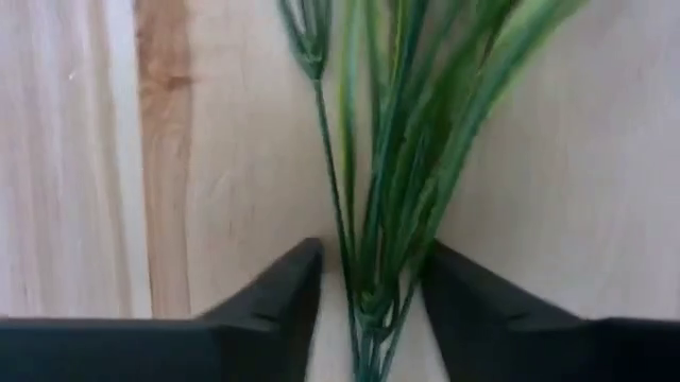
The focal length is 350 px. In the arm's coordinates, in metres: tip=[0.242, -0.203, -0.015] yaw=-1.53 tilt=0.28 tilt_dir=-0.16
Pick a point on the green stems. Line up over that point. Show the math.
Green stems: at (371, 244)
Going straight down, the gripper lands at: (374, 254)
Gap right in the image ≈ -0.002 m
Gap up in the image ≈ 0.004 m
Image right, in the arm's axes = (cos(yaw), sin(yaw)) = (cos(-1.53), sin(-1.53)) = (0.041, -0.999)
Image up, in the arm's axes = (-sin(yaw), cos(yaw)) = (0.999, 0.041)
Move = gap right * image right + gap up * image up = -0.002 * (0.041, -0.999) + 0.004 * (0.999, 0.041) = (0.004, 0.002) m
Goal = tip + move = (0.242, -0.203) + (0.004, 0.002) = (0.246, -0.201) m
Length of the move = sqrt(0.004^2 + 0.002^2) = 0.004 m
Lined up to begin with (within 0.02 m)? 0.004 < 0.02, so yes
